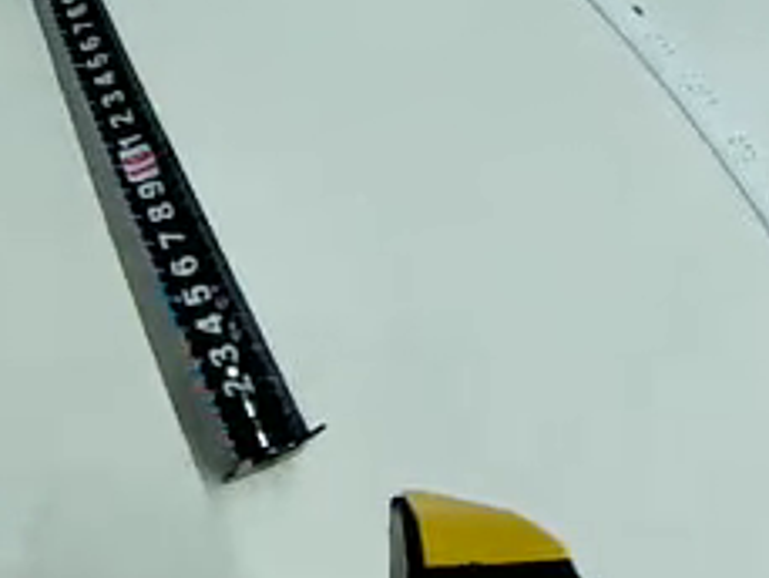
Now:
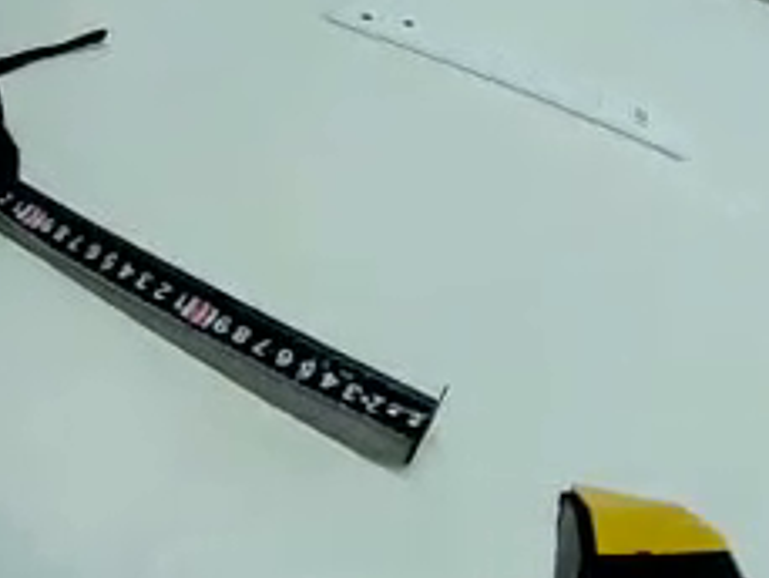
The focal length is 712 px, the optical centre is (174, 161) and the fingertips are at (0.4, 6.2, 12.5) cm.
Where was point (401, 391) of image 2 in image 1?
[277, 390]
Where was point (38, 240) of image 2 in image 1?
[51, 7]
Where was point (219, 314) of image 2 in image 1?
[157, 176]
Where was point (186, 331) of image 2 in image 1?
[110, 176]
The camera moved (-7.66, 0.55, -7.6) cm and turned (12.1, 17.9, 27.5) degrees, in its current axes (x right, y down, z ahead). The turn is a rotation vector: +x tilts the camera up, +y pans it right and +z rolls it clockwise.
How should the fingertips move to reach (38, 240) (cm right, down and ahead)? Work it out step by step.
Match in image 1: (51, 7)
Lens distortion: small
With the camera's turn undone = (51, 7) rotated by (-12.1, -17.9, -27.5) degrees = (-217, 284)
Parallax in x = -217 − 38 = -255 px
Pixels from centre = -217 − 174 = -391 px
Depth = (focal length × move right − pixels from centre × move ahead) ÷ parallax = (712 × (-7.66) − (-391) × (-7.6)) ÷ (-255) = (-5453.92 − 2971.6) ÷ (-255) = -8425.52 ÷ (-255) = 33.0 cm
Right of the camera = (x − centre x) × depth ÷ focal length = (38 − 174) × 33.0 ÷ 712 = -6.3 cm
Down from the camera = (y − centre y) × depth ÷ focal length = (240 − 161) × 33.0 ÷ 712 = 3.7 cm
From the fingertips = (right, down, depth) − fingertips = (-6.3, 3.7, 33.0) − (0.4, 6.2, 12.5) = (-6.7, -2.5, 20.5) cm
Would the fingertips close on that exact spot? no
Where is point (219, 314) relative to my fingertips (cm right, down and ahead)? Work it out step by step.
Match in image 1: (157, 176)
Lens distortion: small
With the camera's turn undone = (157, 176) rotated by (-12.1, -17.9, -27.5) degrees = (-23, 393)
Parallax in x = -23 − 219 = -242 px
Pixels from centre = -23 − 174 = -197 px
Depth = (focal length × move right − pixels from centre × move ahead) ÷ parallax = (712 × (-7.66) − (-197) × (-7.6)) ÷ (-242) = (-5453.92 − 1497.2) ÷ (-242) = -6951.12 ÷ (-242) = 28.7 cm
Right of the camera = (x − centre x) × depth ÷ focal length = (219 − 174) × 28.7 ÷ 712 = 1.8 cm
Down from the camera = (y − centre y) × depth ÷ focal length = (314 − 161) × 28.7 ÷ 712 = 6.2 cm
From the fingertips = (right, down, depth) − fingertips = (1.8, 6.2, 28.7) − (0.4, 6.2, 12.5) = (1.4, 0.0, 16.2) cm
Would the fingertips close on that exact spot? no
